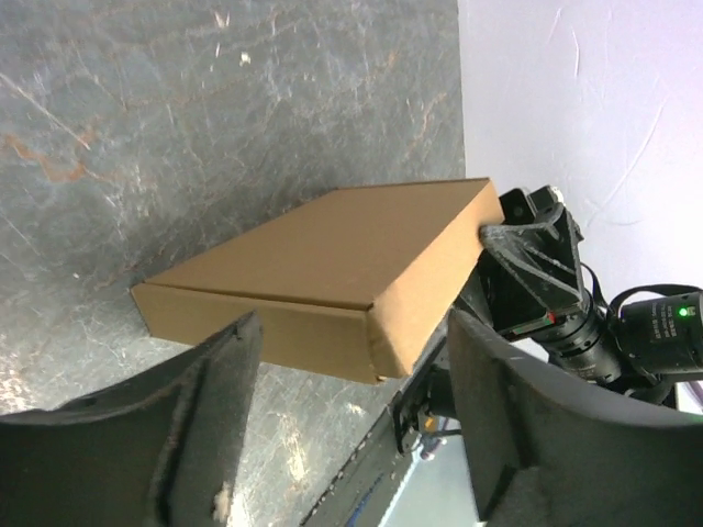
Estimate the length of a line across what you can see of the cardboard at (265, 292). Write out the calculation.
True size ≈ 16.5 cm
Edge pixels: (136, 302), (467, 277)
Size in pixels = √((467 - 136)² + (302 - 277)²) = 332 px
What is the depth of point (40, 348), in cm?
17.6
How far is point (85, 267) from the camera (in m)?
0.191
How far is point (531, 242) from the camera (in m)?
0.294
